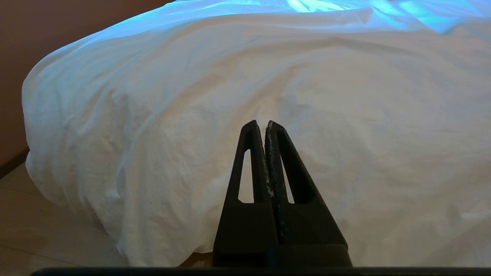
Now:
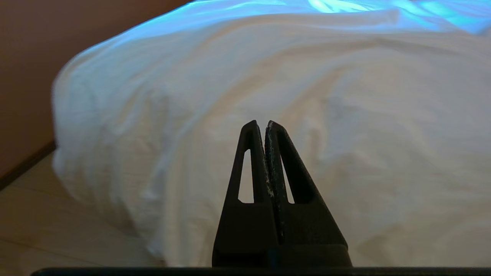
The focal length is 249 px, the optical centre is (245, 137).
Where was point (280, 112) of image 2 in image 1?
[234, 110]
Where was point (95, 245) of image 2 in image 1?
[75, 245]
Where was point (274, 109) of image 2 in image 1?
[227, 107]
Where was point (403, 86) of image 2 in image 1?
[356, 84]
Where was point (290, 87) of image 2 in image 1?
[246, 86]
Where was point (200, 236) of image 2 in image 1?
[160, 234]
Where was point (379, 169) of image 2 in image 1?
[327, 166]
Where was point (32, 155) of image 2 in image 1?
[15, 156]
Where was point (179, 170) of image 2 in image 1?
[137, 168]
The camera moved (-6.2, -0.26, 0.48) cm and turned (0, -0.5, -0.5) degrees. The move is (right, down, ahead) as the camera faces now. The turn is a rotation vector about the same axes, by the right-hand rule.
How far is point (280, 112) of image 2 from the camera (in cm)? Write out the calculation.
In image 1: (234, 110)
Lens distortion: small
Without the rotation = (234, 110) rotated by (0, 0.5, 0.5) degrees = (236, 110)
Shift in x = 236 - 280 = -44 px
Pixels from centre = 236 - 245 = -9 px
Depth = (focal length * move right - pixels from centre * move ahead) / shift = (249 * (-6.2) - (-9) * 0.48) / (-44) = (-1543.8 - (-4.32)) / (-44) = -1539.48 / (-44) = 35.0 cm
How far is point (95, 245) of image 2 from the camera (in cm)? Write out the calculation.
In image 1: (75, 245)
Lens distortion: small
Without the rotation = (75, 245) rotated by (0, 0.5, 0.5) degrees = (77, 243)
Shift in x = 77 - 95 = -18 px
Pixels from centre = 77 - 245 = -168 px
Depth = (focal length * move right - pixels from centre * move ahead) / shift = (249 * (-6.2) - (-168) * 0.48) / (-18) = (-1543.8 - (-80.64)) / (-18) = -1463.16 / (-18) = 81.3 cm
